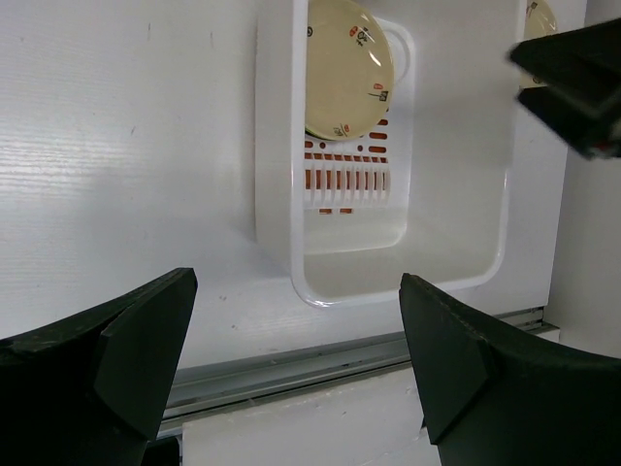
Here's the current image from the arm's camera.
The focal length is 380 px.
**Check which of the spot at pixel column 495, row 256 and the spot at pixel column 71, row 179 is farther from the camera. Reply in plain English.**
Looks like the spot at pixel column 495, row 256.

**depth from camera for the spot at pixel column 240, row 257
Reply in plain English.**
I'd say 46.6 cm.

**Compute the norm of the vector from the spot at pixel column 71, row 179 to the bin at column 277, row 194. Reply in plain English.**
~20.7 cm

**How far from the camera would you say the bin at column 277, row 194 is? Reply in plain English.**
I'd estimate 34.9 cm.

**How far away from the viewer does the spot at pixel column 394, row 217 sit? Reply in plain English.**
54.5 cm from the camera.

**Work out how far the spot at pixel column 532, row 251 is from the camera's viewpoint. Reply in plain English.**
Around 75.7 cm.

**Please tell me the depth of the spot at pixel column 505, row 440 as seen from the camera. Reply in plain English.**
It's 7.1 cm away.

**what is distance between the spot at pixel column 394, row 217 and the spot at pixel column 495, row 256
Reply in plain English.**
Approximately 14.9 cm.

